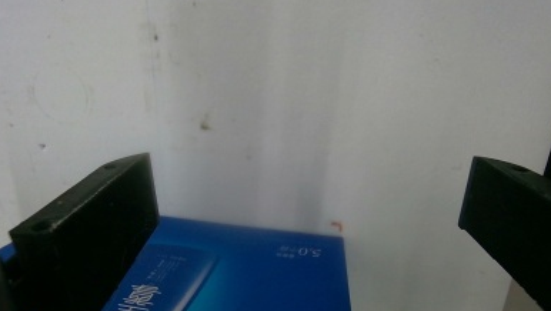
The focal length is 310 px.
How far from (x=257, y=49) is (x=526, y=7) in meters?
0.177

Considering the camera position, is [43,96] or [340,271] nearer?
[340,271]

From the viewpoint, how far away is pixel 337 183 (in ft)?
0.811

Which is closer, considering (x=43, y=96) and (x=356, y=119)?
(x=356, y=119)

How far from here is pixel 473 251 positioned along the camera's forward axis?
249 millimetres

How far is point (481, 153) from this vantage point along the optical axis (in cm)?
22.6

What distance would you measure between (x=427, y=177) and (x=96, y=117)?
0.273 meters

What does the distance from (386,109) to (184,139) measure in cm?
15.9

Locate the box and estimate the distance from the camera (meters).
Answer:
(260, 283), 0.201 meters

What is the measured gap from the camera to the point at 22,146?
27.9 cm

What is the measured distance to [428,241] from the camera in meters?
0.251

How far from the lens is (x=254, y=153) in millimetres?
249

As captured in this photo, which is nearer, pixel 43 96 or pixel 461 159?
pixel 461 159

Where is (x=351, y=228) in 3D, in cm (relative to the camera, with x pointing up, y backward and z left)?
(-6.1, -25.7, -6.3)

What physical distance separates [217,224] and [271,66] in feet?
0.463

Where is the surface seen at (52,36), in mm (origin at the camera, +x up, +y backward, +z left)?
(95, -245, 178)

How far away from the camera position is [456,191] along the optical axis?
0.236m

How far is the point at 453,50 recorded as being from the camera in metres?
0.209
